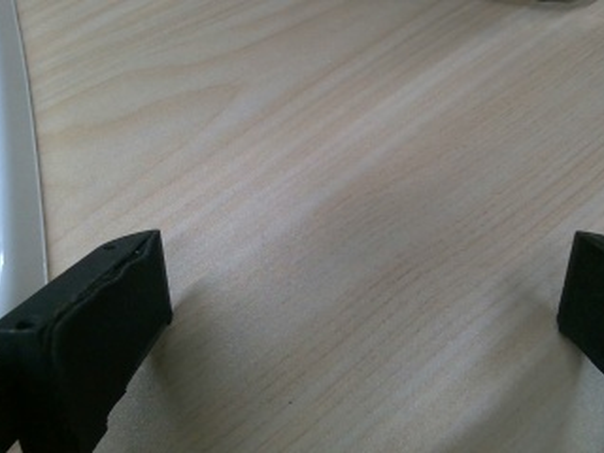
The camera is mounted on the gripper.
The distance between the lens and the point at (108, 85) is 13.8 cm.
The point at (27, 25) is at a depth of 15.3 cm.
The point at (108, 85) and the point at (450, 302) sit about 12.6 cm from each other.
Checking the point at (180, 76) against the point at (540, 278), the one with less depth is the point at (540, 278).
Out of the point at (227, 134) and the point at (450, 302), closest to the camera is the point at (450, 302).
The distance between the lens and the point at (380, 227) is 11.0 cm.
Taking depth into account, the point at (540, 278) and the point at (180, 76) are 12.5 cm apart.
The direct distance between the point at (380, 227) and the point at (27, 25) works out to 14.7 cm.
